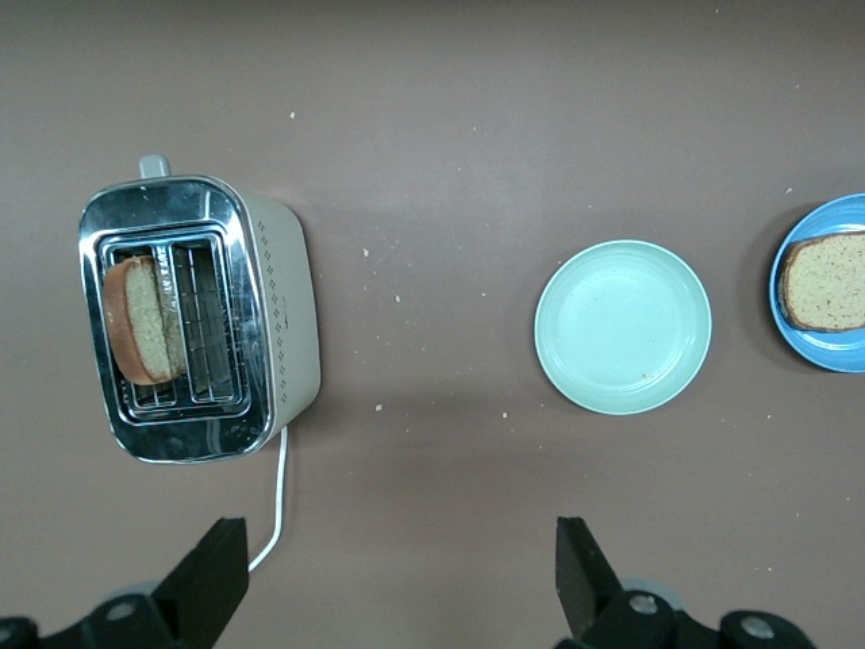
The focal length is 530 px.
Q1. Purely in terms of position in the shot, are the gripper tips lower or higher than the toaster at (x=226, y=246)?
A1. Lower.

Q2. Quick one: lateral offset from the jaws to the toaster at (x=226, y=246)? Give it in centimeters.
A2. 16.6 cm to the left.

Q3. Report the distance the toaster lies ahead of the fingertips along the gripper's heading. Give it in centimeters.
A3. Approx. 28.2 cm.

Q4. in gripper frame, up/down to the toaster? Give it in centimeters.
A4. 10.8 cm up.

